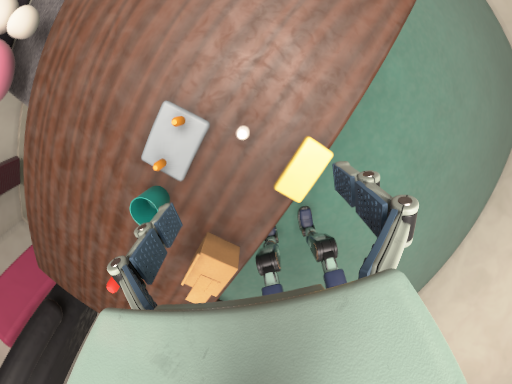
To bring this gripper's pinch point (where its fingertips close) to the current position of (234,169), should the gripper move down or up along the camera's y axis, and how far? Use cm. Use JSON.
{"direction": "up", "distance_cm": 5.0}

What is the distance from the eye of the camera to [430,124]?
1.057m

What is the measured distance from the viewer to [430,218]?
1366 mm

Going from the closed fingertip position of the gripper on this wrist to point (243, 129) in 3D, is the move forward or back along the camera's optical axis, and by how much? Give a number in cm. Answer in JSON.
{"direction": "forward", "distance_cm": 17.9}

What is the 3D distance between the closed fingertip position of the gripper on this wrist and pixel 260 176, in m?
0.262

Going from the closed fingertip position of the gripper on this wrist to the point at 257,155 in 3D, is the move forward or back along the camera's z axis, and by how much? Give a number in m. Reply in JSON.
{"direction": "forward", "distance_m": 0.241}

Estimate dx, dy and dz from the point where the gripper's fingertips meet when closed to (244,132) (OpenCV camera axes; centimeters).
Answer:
(-1.7, -10.7, 17.9)

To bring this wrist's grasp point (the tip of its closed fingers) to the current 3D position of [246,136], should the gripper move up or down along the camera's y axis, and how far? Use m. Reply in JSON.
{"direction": "up", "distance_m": 0.101}

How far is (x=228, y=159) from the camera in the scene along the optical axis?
0.414 m

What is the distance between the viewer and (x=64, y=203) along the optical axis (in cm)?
45.1

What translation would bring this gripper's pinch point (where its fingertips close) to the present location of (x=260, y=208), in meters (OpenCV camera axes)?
(0.013, 0.033, 0.288)

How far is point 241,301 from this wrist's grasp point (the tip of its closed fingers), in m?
0.121

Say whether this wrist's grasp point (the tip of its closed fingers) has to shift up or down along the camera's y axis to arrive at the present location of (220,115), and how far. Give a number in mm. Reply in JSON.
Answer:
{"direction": "up", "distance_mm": 152}

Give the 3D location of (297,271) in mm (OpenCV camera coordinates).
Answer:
(324, 620, 1516)

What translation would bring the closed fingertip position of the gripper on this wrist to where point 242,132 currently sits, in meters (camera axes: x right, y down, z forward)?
(-0.021, -0.107, 0.179)

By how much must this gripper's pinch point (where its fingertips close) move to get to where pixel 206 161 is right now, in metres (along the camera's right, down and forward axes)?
(-0.099, -0.066, 0.245)

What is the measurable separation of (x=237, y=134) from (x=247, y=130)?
2.0cm

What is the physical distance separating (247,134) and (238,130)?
17 millimetres

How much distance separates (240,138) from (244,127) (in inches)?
0.87

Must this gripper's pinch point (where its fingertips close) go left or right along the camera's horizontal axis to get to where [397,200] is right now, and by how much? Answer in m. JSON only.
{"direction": "right", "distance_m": 0.075}
